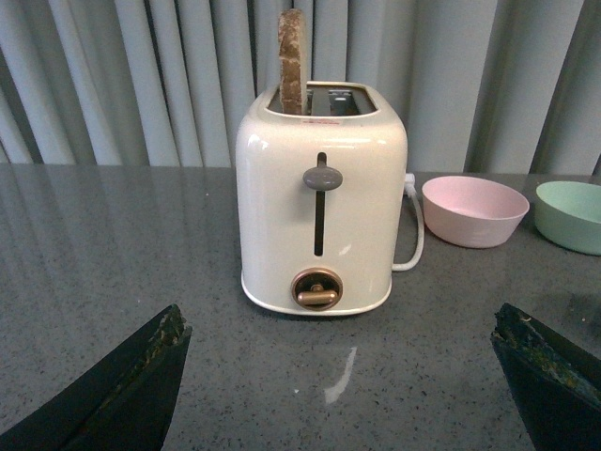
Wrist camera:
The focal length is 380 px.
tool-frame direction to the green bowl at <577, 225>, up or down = Down
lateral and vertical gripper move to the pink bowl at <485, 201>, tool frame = Right: 224 millimeters and down: 133 millimeters
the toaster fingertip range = 132 millimeters
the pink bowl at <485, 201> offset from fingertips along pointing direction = 347 millimeters
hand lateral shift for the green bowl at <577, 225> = Right: 283 millimeters
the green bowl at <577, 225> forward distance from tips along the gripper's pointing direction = 264 millimeters
